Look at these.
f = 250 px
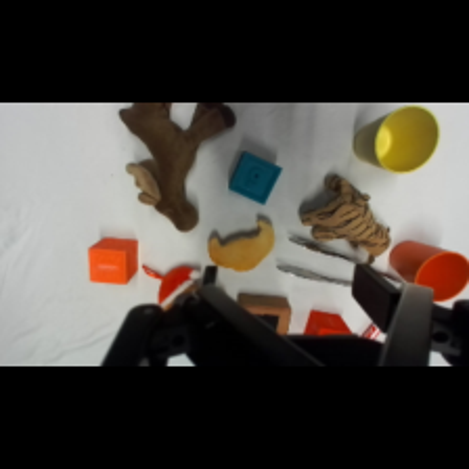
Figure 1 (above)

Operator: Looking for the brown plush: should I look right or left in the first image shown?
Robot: left
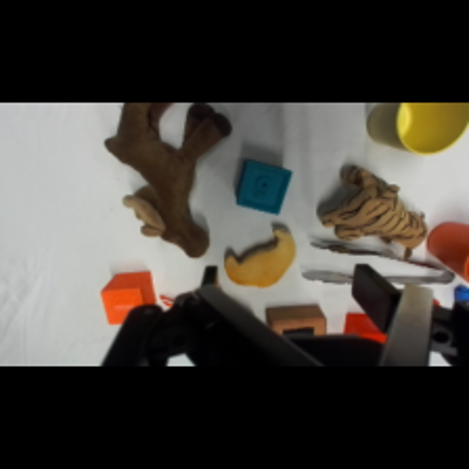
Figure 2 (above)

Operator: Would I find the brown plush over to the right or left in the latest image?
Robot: right
